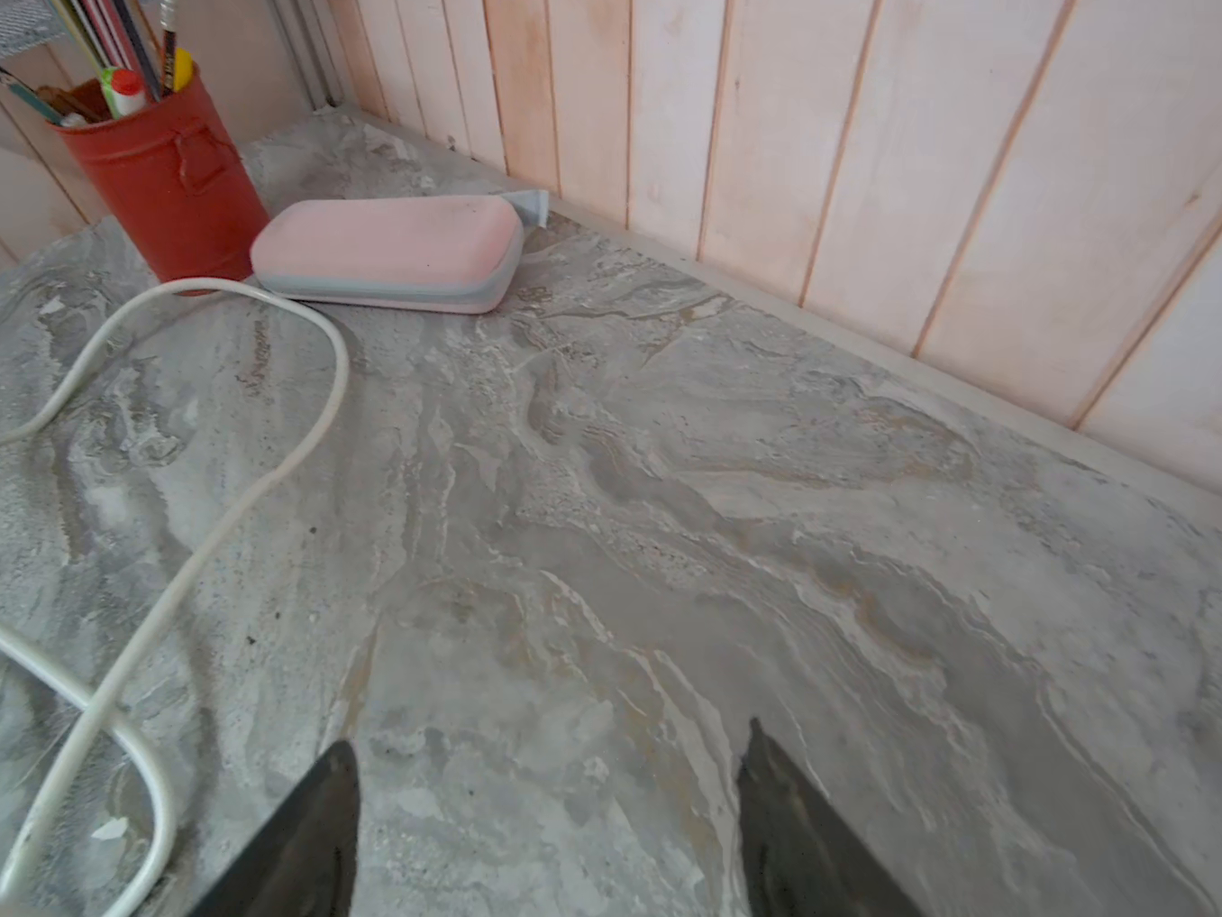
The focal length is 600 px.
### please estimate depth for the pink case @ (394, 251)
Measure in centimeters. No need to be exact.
37

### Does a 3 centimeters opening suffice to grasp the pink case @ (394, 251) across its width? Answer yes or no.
No

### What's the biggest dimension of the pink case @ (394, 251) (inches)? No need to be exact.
7

